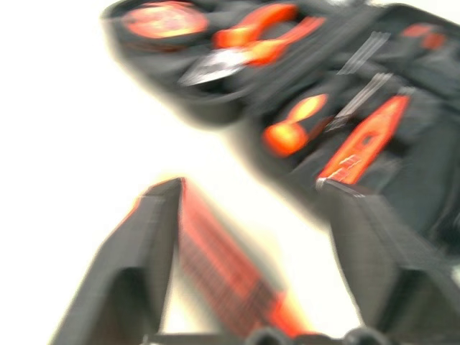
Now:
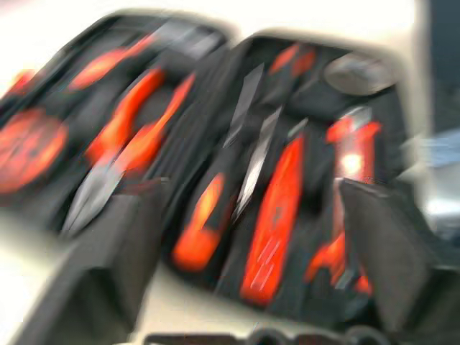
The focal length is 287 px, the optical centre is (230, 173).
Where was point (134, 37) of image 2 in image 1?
out of view
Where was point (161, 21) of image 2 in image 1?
out of view
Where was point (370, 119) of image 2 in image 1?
out of view
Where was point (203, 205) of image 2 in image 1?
[301, 109]
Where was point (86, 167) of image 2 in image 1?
[214, 51]
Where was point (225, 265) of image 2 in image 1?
[307, 158]
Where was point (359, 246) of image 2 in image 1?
on the gripper
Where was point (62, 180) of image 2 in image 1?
[192, 54]
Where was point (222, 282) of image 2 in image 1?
[301, 166]
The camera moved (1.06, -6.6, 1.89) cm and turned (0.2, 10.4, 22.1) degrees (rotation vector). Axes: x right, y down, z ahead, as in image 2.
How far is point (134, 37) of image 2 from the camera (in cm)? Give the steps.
Same point in image 1: out of view, so can't triangulate
Estimated depth ≈ 26.6 cm
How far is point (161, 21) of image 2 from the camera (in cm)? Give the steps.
Same point in image 1: out of view, so can't triangulate
Estimated depth ≈ 28.1 cm
